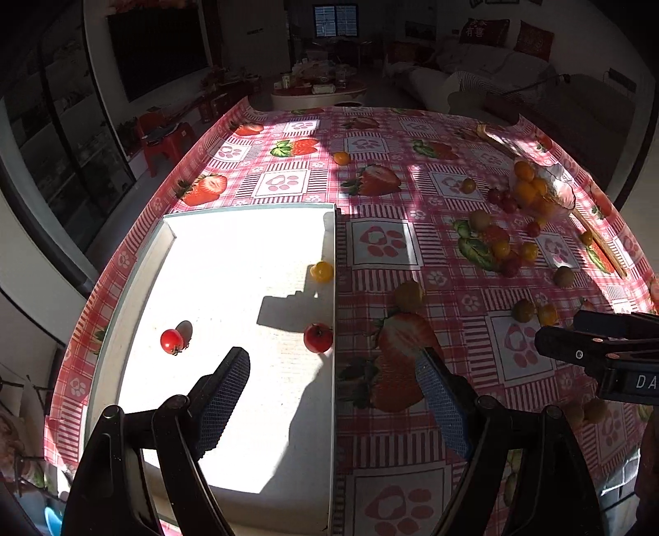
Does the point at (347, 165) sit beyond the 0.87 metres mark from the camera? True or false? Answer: False.
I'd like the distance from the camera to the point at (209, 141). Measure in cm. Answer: 37.5 centimetres.
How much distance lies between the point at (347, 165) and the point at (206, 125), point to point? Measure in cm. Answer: 283.9 centimetres.
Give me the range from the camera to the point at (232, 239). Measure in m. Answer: 0.264 metres.
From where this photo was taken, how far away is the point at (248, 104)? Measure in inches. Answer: 20.6 inches.
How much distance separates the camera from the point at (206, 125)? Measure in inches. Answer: 87.6 inches.
